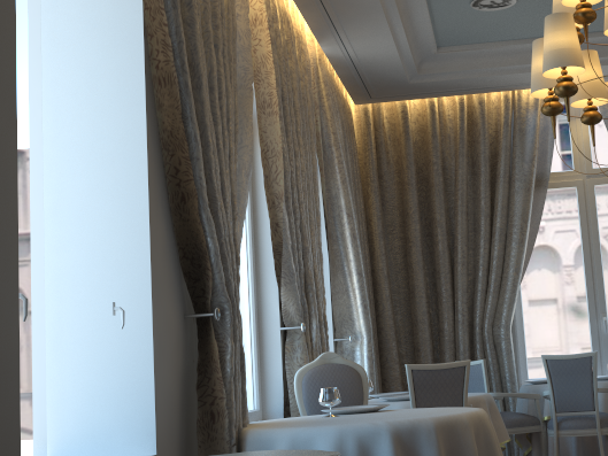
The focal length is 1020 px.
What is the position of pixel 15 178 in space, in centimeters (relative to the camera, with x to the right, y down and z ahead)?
(-102, -18, 374)

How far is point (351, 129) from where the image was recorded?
35.9 ft

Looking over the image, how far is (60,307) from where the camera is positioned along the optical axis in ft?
16.8

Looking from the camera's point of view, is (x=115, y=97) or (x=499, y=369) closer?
(x=115, y=97)

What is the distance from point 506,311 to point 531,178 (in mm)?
1497

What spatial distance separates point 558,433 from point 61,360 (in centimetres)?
489

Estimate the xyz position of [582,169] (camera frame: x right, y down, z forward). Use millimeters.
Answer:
(3174, -669, 11400)

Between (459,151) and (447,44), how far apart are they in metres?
1.40

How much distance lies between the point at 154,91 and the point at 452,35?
5374mm

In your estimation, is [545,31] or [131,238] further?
[545,31]

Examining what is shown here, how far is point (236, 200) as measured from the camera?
5946mm

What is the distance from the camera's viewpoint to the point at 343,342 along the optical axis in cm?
1019

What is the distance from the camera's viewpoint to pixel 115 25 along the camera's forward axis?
207 inches

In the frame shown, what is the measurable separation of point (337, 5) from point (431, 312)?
420 centimetres

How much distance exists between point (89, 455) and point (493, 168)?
7.30 m

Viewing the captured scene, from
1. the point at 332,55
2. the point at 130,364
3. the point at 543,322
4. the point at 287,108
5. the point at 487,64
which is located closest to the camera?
the point at 130,364

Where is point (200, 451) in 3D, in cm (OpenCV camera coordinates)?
(-52, 114, 528)

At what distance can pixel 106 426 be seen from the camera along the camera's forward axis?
5.00m

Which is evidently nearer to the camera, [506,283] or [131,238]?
[131,238]

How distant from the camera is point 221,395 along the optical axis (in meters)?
5.33

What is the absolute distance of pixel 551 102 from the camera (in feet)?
20.9

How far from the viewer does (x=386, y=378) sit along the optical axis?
1099cm

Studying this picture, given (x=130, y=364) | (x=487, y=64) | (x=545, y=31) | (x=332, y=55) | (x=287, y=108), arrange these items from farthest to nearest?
(x=487, y=64)
(x=332, y=55)
(x=287, y=108)
(x=545, y=31)
(x=130, y=364)
